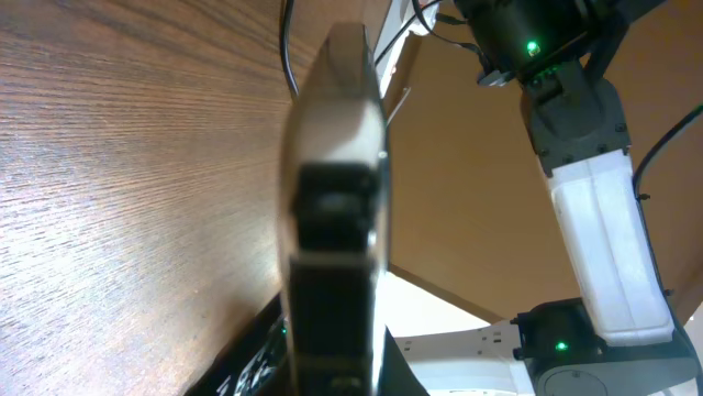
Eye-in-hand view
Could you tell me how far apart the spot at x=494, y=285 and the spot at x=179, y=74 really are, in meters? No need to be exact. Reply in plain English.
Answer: The Euclidean distance from the spot at x=494, y=285 to the spot at x=179, y=74 measures 0.89 m.
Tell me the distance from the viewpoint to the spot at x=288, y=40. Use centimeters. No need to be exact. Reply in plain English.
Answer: Measured from the camera, the spot at x=288, y=40 is 26 cm away.
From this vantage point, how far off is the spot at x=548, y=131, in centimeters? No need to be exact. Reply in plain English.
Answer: The range from the camera to the spot at x=548, y=131 is 26 cm.
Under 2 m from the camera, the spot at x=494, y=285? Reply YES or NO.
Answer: YES
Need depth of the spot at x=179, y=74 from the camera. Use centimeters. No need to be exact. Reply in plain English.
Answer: The spot at x=179, y=74 has a depth from the camera of 18 cm.
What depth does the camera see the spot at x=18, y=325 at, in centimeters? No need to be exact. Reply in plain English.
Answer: Relative to the camera, the spot at x=18, y=325 sits at a depth of 15 cm.
